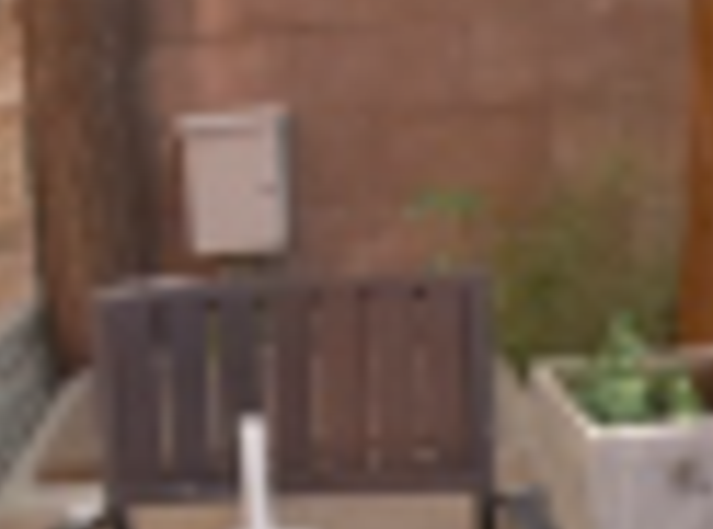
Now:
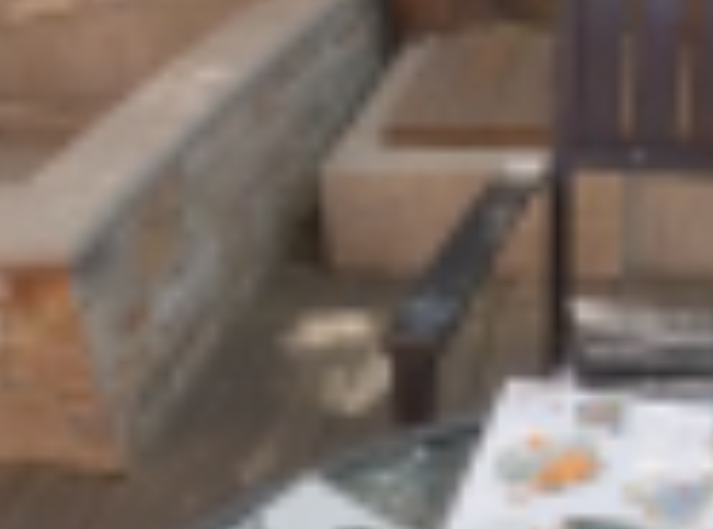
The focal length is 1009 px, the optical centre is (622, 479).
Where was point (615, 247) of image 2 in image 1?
out of view
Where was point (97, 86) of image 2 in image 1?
out of view
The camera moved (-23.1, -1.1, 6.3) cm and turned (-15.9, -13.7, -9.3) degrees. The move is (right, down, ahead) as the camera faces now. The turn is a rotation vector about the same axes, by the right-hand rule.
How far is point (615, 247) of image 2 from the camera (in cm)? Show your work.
Same point in image 1: out of view, so can't triangulate
Depth ≈ 222.6 cm
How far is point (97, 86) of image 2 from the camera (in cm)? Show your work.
Same point in image 1: out of view, so can't triangulate
Depth ≈ 289.0 cm
